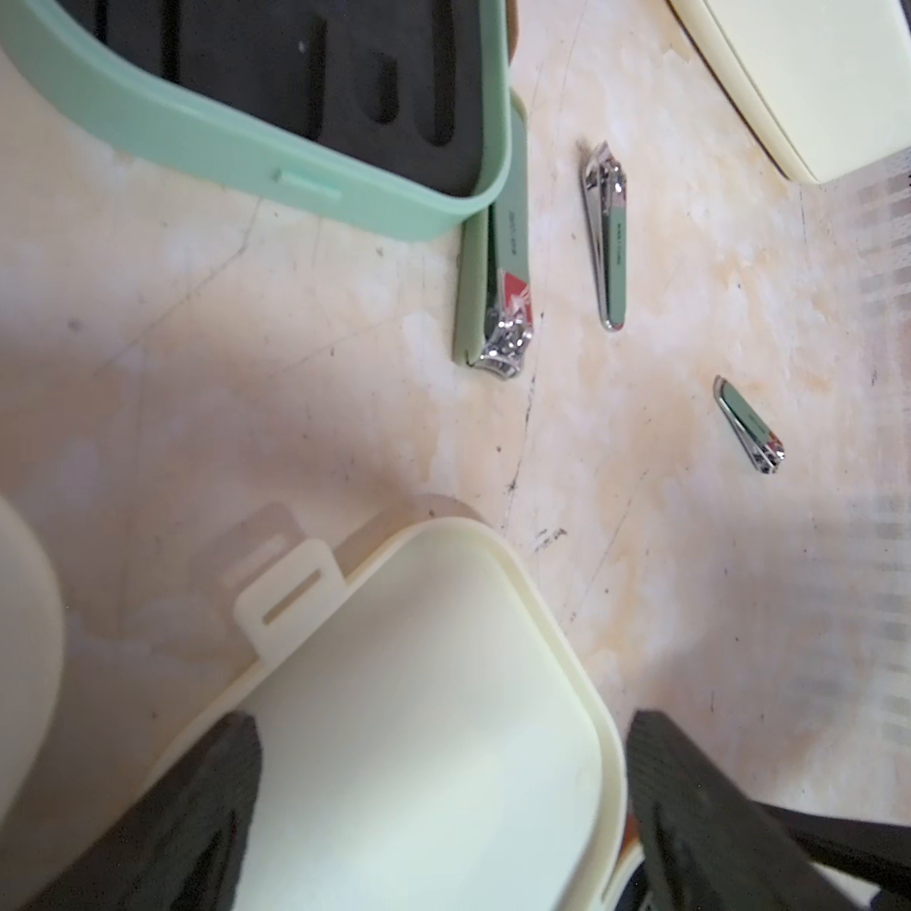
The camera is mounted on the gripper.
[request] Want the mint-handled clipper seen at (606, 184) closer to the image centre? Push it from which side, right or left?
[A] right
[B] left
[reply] A
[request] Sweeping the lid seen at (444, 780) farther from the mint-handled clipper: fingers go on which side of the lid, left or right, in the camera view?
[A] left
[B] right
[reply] B
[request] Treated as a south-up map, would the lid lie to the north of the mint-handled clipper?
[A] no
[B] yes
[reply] B
